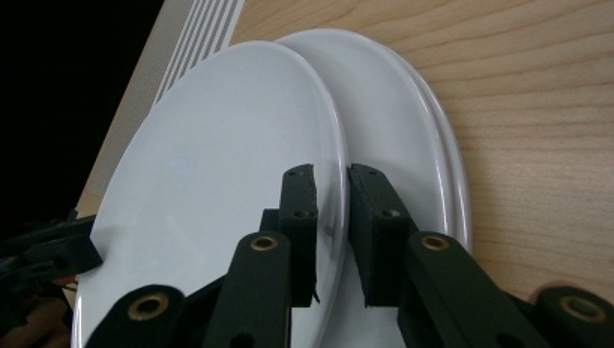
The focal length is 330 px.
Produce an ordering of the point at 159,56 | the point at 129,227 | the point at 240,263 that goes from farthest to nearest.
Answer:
the point at 159,56 > the point at 129,227 > the point at 240,263

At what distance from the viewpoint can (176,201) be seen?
20.2 cm

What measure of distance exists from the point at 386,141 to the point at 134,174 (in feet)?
0.599

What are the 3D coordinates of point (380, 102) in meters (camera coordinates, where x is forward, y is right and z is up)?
(0.113, 0.025, 0.025)

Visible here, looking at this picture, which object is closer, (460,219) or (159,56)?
(460,219)

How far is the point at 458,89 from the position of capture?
11.7cm

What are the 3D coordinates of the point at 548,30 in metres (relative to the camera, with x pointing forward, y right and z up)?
(0.102, 0.076, 0.045)

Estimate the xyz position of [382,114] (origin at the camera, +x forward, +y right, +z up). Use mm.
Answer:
(110, 25, 20)

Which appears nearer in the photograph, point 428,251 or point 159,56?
point 428,251

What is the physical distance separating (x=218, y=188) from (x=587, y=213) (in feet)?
0.515

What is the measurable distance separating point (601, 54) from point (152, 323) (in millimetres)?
126

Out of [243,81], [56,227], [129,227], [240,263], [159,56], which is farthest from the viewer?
[159,56]

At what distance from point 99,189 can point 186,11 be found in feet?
0.862

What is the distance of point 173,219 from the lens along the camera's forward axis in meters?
0.200

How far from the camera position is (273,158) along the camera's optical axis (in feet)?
0.523

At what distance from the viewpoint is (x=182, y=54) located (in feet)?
1.200

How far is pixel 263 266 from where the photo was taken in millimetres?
61

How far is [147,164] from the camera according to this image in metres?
0.216

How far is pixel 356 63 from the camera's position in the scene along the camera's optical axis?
132 millimetres

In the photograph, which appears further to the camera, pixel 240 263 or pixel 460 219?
pixel 460 219

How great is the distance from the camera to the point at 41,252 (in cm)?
19.5

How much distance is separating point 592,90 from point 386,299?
8.0 centimetres

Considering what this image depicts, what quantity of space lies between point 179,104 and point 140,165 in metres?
0.051
